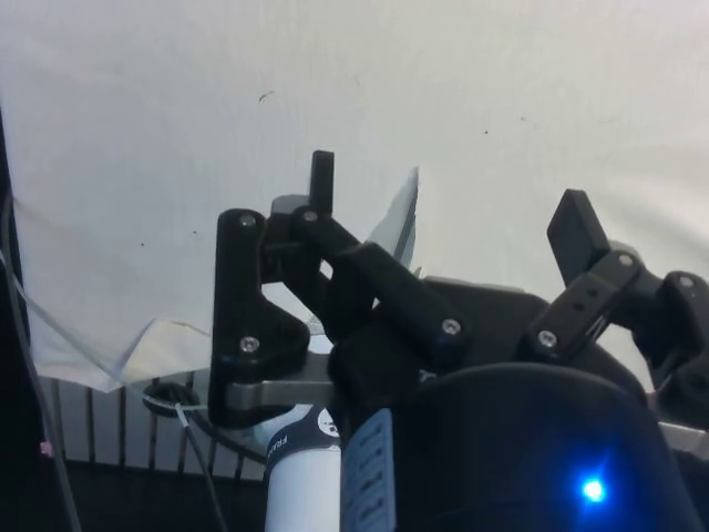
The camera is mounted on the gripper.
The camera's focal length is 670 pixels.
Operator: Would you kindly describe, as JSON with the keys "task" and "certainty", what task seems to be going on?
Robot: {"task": "unclear; the gripper is over a pale, sheet-like surface and is not visibly holding anything", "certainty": "low"}
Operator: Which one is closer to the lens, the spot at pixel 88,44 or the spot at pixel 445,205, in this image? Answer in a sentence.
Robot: The spot at pixel 88,44 and the spot at pixel 445,205 differ in depth, and the closer of them is the spot at pixel 88,44.
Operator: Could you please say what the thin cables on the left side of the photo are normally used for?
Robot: Cables like these are normally used to carry power or data between devices.
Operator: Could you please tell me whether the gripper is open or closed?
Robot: The gripper is open, with its two fingers spread well apart.
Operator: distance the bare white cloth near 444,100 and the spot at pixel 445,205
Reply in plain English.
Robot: Straight-line distance, the bare white cloth near 444,100 to the spot at pixel 445,205: 4.4 inches.
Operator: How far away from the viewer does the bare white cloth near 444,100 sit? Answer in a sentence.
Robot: The depth at the bare white cloth near 444,100 is 23.2 inches.
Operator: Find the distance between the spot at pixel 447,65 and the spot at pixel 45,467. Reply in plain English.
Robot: Straight-line distance, the spot at pixel 447,65 to the spot at pixel 45,467: 30.2 inches.
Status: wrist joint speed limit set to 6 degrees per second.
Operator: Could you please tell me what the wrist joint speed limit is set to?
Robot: 6 degrees per second
